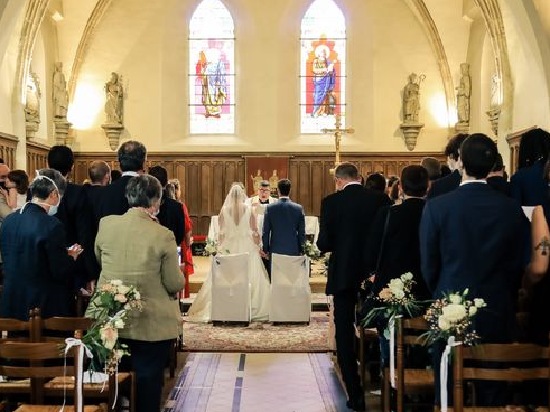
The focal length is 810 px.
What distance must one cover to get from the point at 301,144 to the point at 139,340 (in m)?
16.1

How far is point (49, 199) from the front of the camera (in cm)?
522

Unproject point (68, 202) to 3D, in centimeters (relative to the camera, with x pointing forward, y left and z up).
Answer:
(616, 158, 3)

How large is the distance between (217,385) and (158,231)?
9.35ft

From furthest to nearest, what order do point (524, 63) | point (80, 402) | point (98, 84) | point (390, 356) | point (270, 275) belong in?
point (98, 84) → point (524, 63) → point (270, 275) → point (390, 356) → point (80, 402)

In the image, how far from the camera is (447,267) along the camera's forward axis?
4.26m

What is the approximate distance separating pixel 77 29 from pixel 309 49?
233 inches

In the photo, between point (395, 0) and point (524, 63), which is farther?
point (395, 0)

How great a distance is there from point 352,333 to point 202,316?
4.84 metres

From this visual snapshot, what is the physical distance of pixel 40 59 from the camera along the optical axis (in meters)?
19.0

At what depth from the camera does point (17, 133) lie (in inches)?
672

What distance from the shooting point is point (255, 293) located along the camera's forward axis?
433 inches

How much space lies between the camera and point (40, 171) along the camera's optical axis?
17.5 ft

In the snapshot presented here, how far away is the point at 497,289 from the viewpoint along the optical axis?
4166 millimetres

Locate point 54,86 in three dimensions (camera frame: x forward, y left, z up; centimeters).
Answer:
(1967, 538, 291)

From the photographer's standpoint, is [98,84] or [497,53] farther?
[98,84]

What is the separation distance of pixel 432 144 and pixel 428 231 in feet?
55.9

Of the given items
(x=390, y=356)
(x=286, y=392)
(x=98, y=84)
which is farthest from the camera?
(x=98, y=84)

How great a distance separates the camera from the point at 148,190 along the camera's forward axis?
4.98 m

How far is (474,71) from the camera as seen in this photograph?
20.1 metres

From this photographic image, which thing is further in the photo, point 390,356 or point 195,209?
point 195,209

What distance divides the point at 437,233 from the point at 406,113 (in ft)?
54.8

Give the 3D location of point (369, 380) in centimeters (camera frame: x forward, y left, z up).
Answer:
(788, -91, -169)
